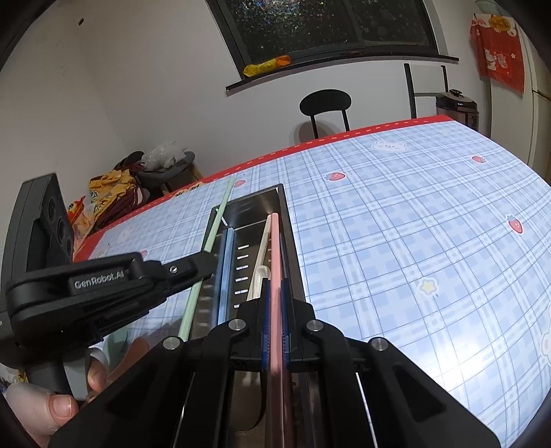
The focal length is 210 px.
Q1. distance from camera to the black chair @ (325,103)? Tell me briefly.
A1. That's 82.4cm.

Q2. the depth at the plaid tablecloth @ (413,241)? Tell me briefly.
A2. Roughly 17.4cm.

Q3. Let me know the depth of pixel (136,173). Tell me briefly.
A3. Its depth is about 84.2cm.

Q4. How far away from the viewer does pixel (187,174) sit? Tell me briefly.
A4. The camera is 116.0cm from pixel (187,174).

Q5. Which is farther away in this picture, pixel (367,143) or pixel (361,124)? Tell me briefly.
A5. That would be pixel (361,124).

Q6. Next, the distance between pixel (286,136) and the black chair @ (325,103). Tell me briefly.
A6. About 33.7cm apart.

